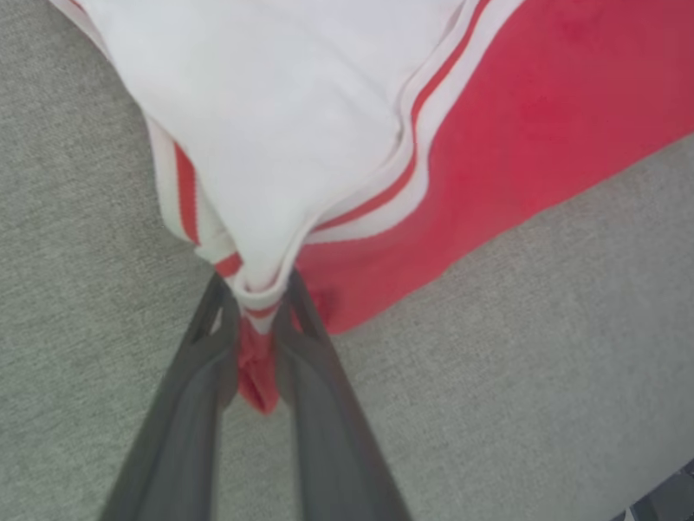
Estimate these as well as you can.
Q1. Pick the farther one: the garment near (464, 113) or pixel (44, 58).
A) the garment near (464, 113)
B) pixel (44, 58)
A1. A) the garment near (464, 113)

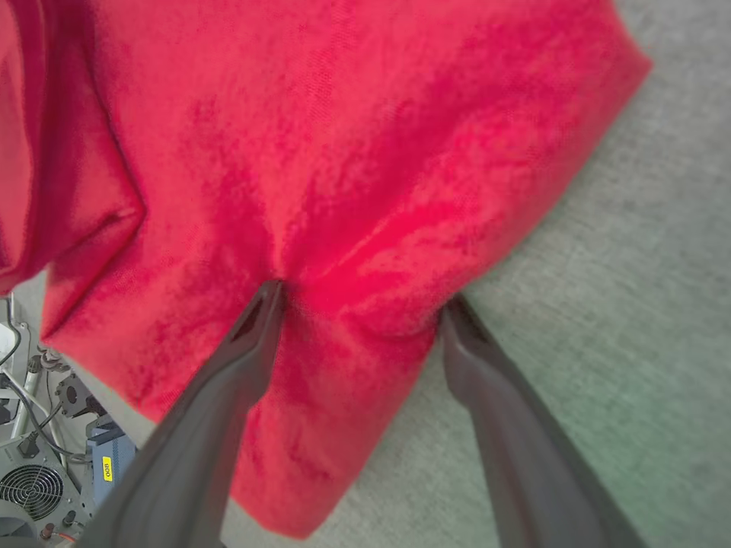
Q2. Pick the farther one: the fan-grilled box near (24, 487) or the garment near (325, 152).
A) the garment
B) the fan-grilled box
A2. B) the fan-grilled box

